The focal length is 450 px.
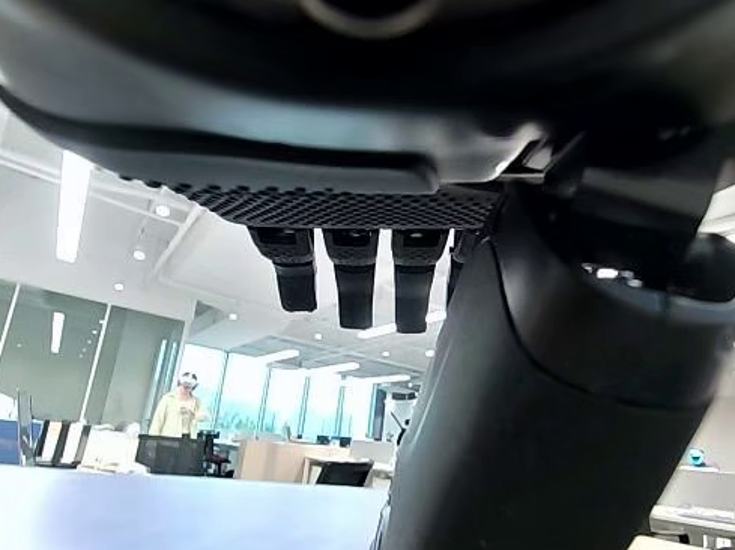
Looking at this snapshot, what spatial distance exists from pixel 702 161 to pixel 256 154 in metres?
0.05

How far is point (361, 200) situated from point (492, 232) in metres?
0.03

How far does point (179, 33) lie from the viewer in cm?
4.6

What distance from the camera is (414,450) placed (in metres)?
0.07

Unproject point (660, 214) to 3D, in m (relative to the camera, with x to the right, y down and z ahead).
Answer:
(0.033, -0.007, 0.049)

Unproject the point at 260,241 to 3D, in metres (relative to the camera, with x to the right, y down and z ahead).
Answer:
(-0.032, -0.010, 0.139)

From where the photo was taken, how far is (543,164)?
55 mm

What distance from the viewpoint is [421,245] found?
12.8 cm

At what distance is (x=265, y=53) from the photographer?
4.6 cm

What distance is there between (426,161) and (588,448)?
0.131ft

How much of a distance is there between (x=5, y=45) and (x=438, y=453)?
0.07 m

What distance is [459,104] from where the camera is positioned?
1.90 inches

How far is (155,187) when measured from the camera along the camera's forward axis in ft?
0.22

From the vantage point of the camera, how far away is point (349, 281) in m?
0.17

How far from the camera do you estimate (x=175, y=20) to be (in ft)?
0.15

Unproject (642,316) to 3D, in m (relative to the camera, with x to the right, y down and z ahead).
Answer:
(0.029, 0.004, 0.046)

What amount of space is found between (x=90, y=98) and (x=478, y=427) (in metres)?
0.06
